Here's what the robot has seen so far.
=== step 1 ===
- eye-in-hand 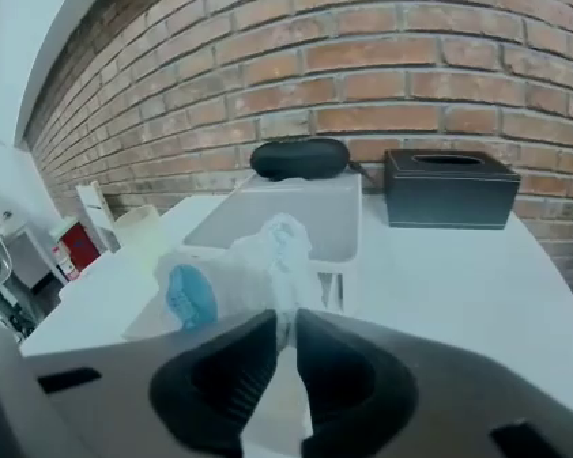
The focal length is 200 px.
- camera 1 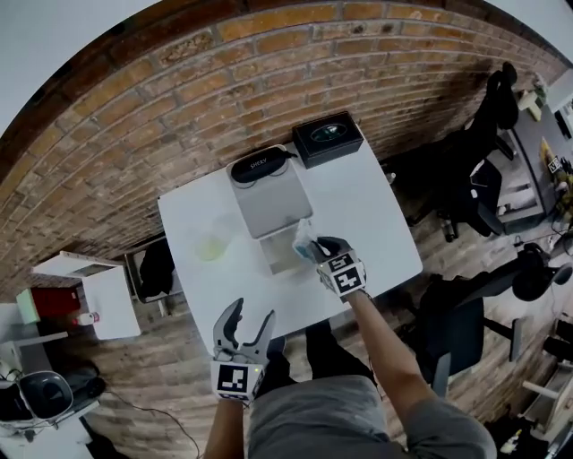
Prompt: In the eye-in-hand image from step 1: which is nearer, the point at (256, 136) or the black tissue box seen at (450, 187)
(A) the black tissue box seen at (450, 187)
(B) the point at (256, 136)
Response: (A) the black tissue box seen at (450, 187)

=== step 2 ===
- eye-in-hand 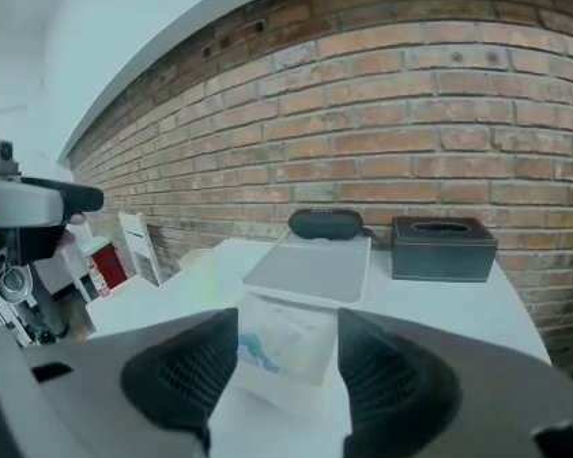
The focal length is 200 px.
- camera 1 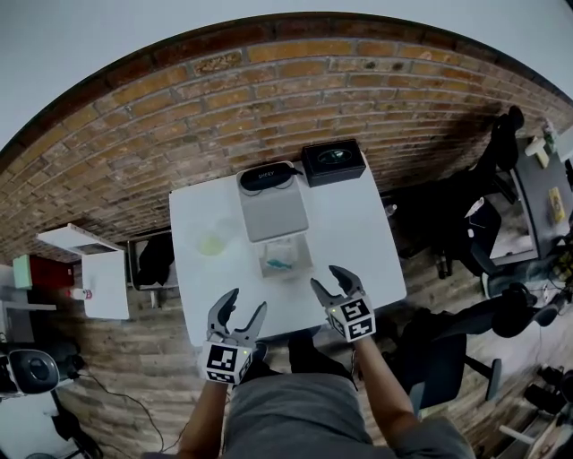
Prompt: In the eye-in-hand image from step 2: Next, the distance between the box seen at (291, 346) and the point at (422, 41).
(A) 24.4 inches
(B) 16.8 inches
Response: (A) 24.4 inches

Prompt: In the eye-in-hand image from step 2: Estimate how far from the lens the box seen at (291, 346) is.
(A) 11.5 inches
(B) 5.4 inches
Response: (A) 11.5 inches

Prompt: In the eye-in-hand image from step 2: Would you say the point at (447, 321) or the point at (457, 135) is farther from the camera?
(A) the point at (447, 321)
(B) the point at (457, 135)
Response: (B) the point at (457, 135)

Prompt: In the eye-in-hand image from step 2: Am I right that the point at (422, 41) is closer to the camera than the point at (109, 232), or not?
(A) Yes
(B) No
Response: (A) Yes

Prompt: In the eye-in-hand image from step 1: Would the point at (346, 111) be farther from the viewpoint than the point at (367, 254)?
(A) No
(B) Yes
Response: (B) Yes

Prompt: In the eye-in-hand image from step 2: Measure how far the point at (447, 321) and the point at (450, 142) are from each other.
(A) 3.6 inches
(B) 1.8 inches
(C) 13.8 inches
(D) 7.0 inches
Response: (C) 13.8 inches

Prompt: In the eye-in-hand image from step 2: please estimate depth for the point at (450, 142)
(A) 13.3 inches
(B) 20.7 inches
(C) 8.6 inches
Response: (A) 13.3 inches

